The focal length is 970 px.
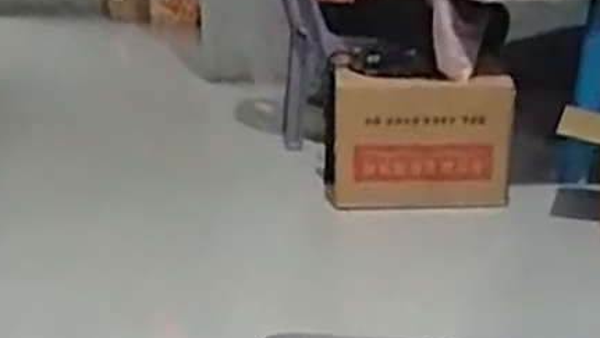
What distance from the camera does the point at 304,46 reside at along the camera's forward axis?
262.3 cm

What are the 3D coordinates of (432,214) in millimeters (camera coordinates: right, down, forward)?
(301, 105, 2196)

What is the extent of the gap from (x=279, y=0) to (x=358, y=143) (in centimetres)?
71.3

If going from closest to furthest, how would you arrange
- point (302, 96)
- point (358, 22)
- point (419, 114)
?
point (419, 114)
point (358, 22)
point (302, 96)

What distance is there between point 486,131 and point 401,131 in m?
0.18

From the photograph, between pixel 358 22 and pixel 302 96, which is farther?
pixel 302 96

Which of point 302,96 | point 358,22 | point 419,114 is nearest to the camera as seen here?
point 419,114

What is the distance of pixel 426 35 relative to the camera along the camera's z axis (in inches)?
82.05

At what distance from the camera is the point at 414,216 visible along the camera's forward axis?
2196 mm

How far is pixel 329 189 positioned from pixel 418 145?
359 mm

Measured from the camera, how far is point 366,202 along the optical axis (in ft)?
7.41

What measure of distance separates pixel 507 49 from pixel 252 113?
29.23 inches

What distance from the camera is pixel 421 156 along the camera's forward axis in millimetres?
2119

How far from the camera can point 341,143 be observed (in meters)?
2.25

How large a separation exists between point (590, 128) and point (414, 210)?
47.9 cm

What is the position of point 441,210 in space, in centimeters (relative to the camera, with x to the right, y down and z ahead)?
(31.4, 9.2, 213.3)

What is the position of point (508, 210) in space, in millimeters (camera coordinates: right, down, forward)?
(447, 89, 2065)

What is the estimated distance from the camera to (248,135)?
266.9cm

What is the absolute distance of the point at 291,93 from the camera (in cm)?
292.4

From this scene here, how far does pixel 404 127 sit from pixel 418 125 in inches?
1.28

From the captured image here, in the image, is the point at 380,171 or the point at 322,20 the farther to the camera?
the point at 322,20

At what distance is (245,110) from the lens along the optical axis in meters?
2.86

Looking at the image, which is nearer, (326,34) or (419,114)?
(419,114)
